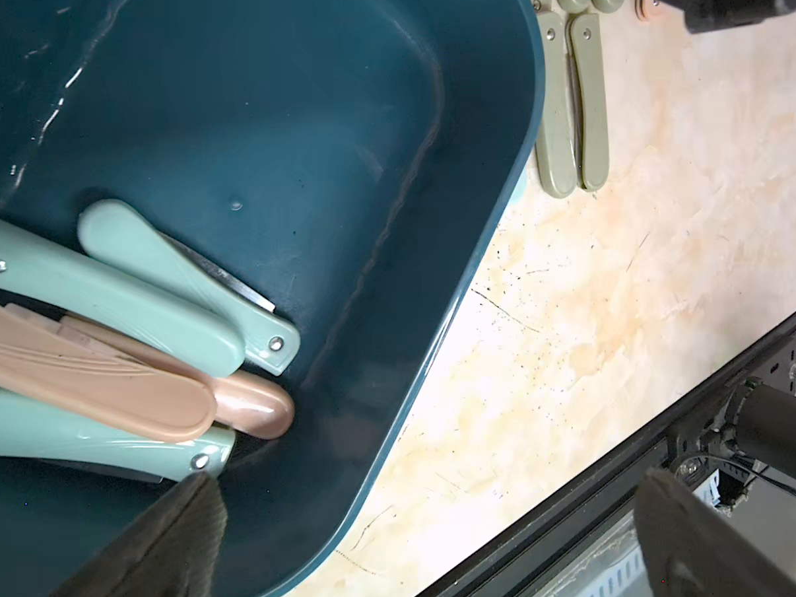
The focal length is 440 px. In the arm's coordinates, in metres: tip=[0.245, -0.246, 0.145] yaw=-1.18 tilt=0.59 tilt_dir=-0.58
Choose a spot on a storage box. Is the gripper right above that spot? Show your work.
Storage box: at (264, 62)
Where the gripper would land: (292, 338)
Gap right in the picture ≈ -0.006 m
Gap up in the picture ≈ 0.112 m
Picture right, in the arm's axes = (cos(yaw), sin(yaw)) = (cos(-1.18), sin(-1.18)) = (0.381, -0.925)
Picture up, in the arm's axes = (-sin(yaw), cos(yaw)) = (0.925, 0.381)
Move = gap right × picture right + gap up × picture up = -0.006 × (0.381, -0.925) + 0.112 × (0.925, 0.381) = (0.101, 0.048) m
Target = tip + move = (0.245, -0.246) + (0.101, 0.048) = (0.346, -0.198) m
Distance to move = √(0.101² + 0.048²) = 0.112 m
Lined up (within 0.02 m)? 0.112 ≥ 0.02, so no
